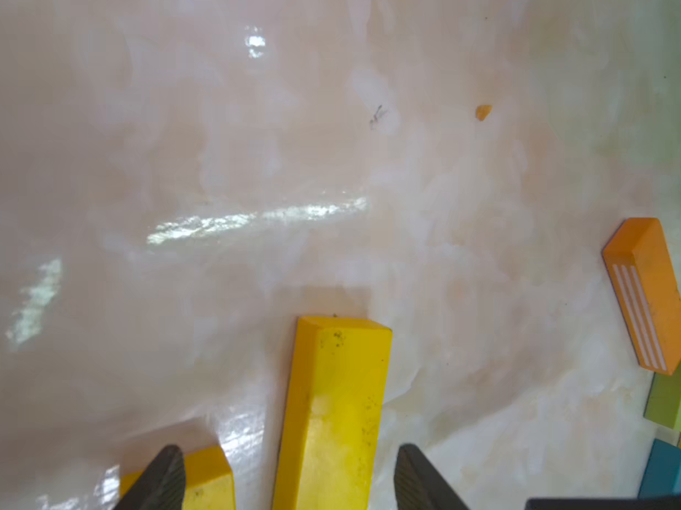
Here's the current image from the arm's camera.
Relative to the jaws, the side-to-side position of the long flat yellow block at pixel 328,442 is 0.4 inches to the right.
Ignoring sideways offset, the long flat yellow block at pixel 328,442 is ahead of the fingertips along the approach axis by 0.6 inches.
